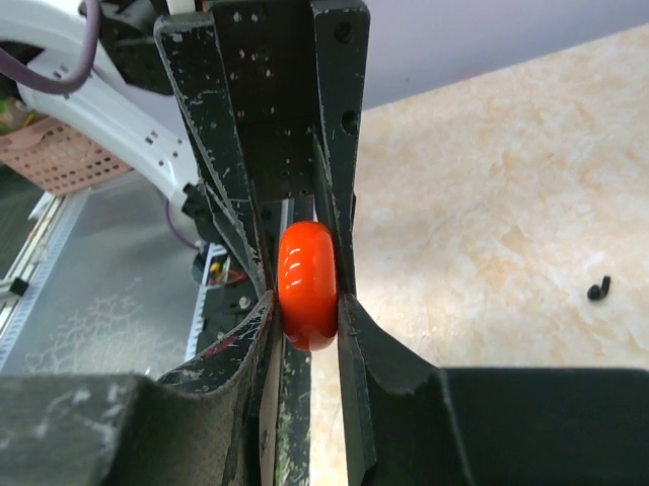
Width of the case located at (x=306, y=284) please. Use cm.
Close to 2.0 centimetres.
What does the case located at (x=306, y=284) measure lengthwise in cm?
It's 4.6 centimetres long.
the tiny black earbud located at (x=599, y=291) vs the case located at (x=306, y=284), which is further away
The tiny black earbud, by depth.
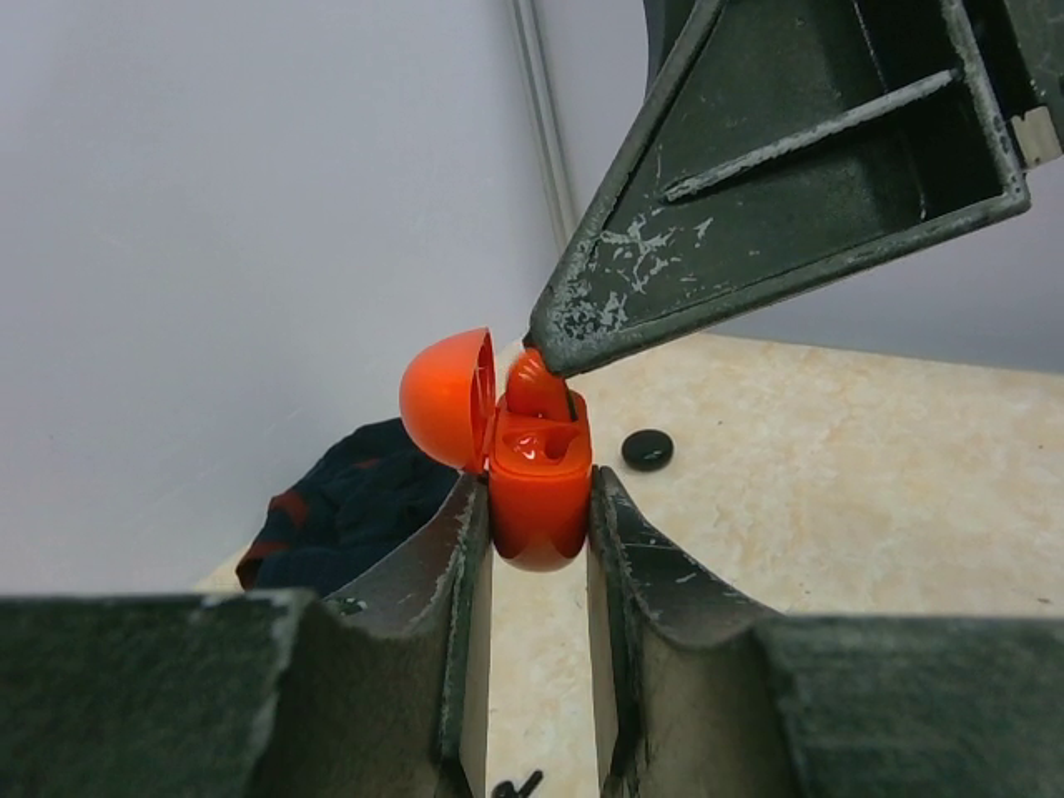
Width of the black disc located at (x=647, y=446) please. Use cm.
Close to 4.6 centimetres.
